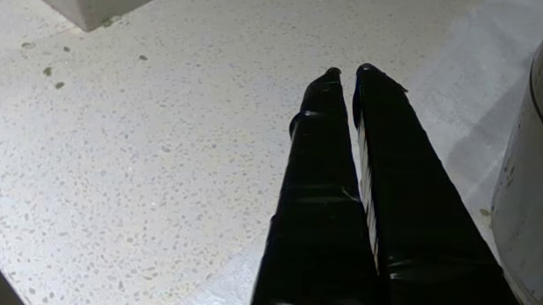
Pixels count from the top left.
Is it more than 0.9 metres from the camera to the spot at x=225, y=159? Yes or no? Answer: no
I need to know if the spot at x=534, y=279 is closer than 0.1 metres to the camera. Yes or no? Answer: no
Range to the spot at x=527, y=11? In metres, please. Answer: 0.514 metres
Is the spot at x=61, y=252 at a shallower depth than the spot at x=448, y=39? Yes or no? Answer: yes
